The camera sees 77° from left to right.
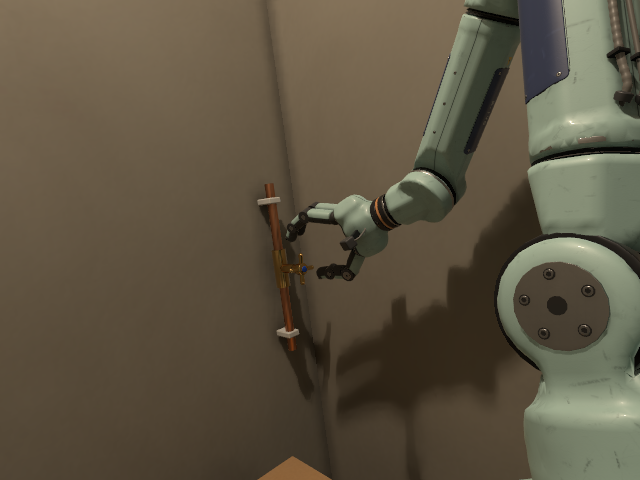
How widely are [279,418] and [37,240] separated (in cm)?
65.7

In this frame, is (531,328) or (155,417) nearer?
(531,328)

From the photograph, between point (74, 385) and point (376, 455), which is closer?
point (74, 385)

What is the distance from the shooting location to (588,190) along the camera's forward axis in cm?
30.8

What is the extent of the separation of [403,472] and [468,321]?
0.426 m

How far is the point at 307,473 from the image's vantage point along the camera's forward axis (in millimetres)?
790

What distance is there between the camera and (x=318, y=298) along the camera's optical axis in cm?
102.7

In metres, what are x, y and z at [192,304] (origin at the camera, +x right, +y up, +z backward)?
(-0.265, -0.134, -0.837)

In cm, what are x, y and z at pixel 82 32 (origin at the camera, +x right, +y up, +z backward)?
(-41.7, 36.5, -70.6)

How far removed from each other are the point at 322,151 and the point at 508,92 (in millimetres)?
421

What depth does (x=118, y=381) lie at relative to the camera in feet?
2.410

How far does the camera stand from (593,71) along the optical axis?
32.2 centimetres

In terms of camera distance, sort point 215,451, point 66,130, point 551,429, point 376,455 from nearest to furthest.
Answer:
point 551,429
point 66,130
point 215,451
point 376,455

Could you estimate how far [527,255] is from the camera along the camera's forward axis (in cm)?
33.2

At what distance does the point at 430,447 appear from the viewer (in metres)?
0.849

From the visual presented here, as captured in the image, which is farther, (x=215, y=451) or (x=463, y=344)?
(x=215, y=451)

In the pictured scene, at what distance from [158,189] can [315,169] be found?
35.7 cm

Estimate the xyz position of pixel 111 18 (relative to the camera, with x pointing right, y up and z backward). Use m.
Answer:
(-0.384, 0.408, -0.739)

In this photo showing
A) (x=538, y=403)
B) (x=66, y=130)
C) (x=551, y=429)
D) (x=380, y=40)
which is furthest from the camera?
(x=380, y=40)

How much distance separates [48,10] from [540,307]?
84.3 cm

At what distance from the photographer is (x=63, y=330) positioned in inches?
26.64

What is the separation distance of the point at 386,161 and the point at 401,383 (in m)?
0.478

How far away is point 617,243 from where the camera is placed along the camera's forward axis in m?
0.293
